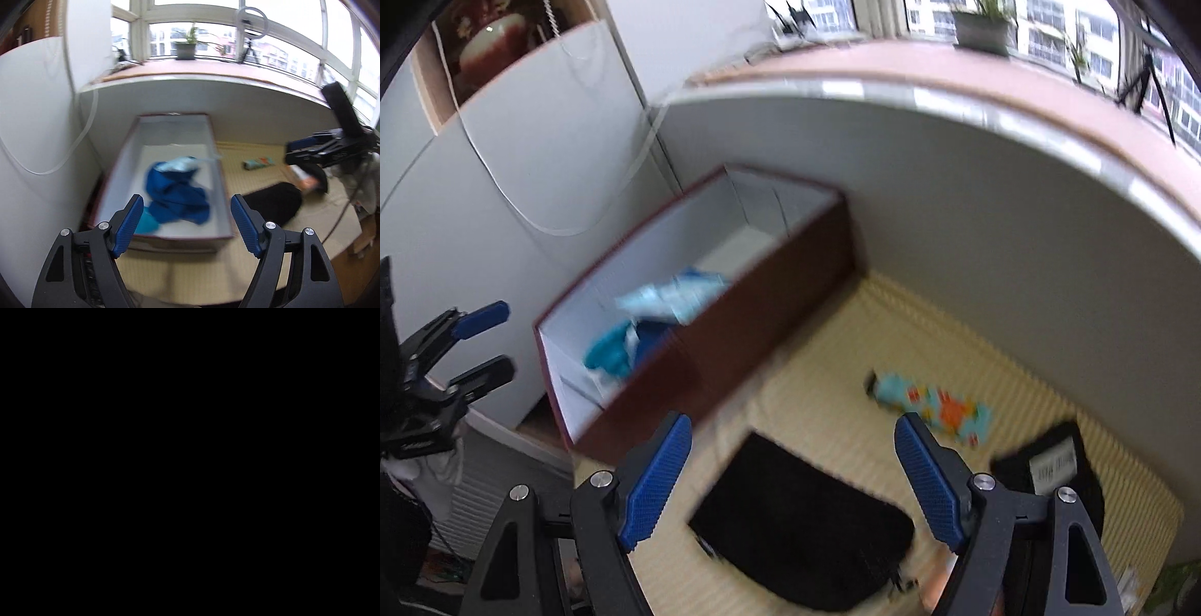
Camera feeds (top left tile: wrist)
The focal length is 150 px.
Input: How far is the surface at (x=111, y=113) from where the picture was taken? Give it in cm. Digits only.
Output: 35.4
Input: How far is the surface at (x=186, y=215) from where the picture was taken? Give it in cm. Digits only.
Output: 24.6
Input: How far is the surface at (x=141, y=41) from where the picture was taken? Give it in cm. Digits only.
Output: 72.0
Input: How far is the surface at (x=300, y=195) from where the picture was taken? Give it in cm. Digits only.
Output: 24.5
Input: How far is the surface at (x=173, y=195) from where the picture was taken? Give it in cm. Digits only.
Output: 24.6
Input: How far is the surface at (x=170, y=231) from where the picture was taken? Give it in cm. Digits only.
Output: 23.8
